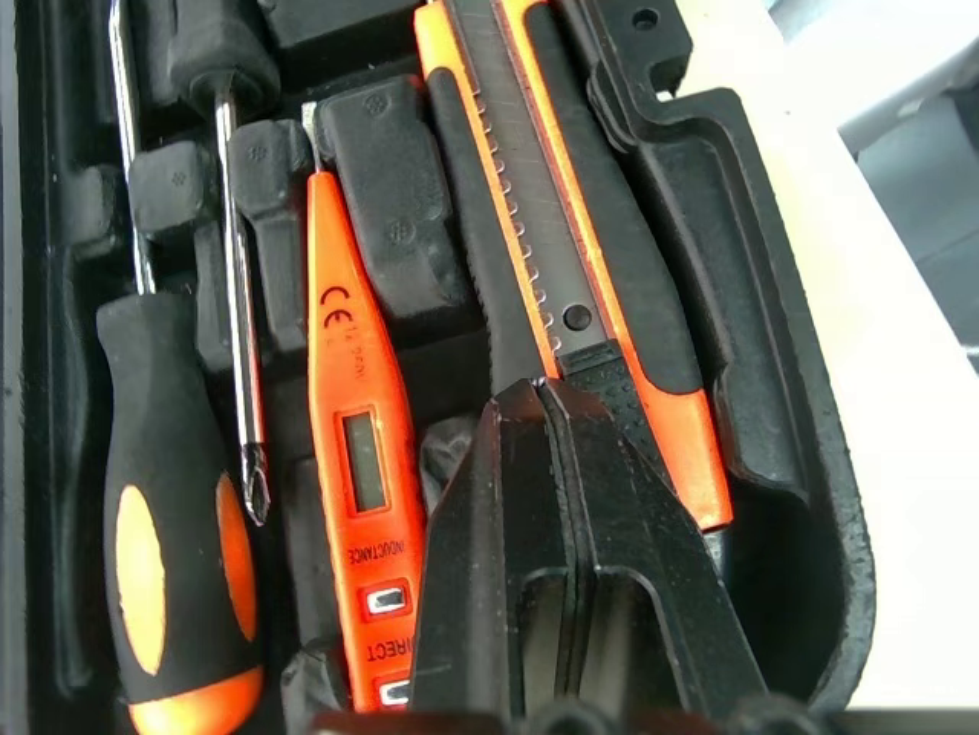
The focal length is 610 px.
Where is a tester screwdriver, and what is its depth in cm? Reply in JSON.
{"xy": [355, 461], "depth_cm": 10.4}
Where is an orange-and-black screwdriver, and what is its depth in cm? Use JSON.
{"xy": [173, 568], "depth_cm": 10.0}
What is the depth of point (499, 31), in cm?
12.3
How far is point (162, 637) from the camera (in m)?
0.097
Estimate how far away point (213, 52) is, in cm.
12.8
